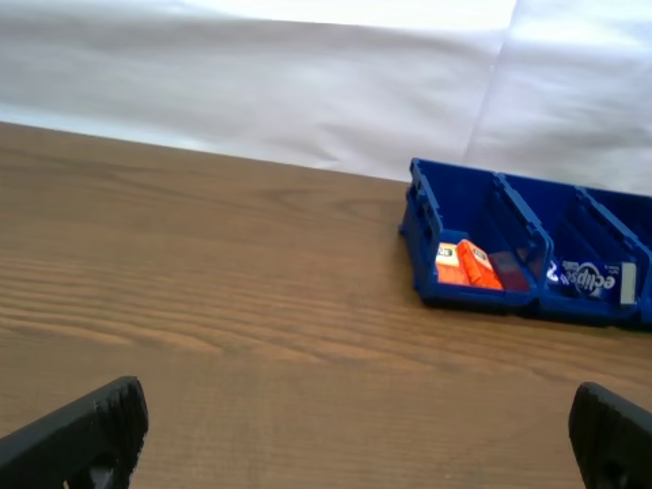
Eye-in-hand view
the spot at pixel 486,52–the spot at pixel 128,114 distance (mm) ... 459
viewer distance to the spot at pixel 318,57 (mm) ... 534
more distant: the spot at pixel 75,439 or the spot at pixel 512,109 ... spot at pixel 512,109
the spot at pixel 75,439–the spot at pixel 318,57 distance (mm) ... 525
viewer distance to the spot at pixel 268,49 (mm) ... 533
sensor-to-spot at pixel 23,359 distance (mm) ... 294
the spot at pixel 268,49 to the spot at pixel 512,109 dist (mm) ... 318
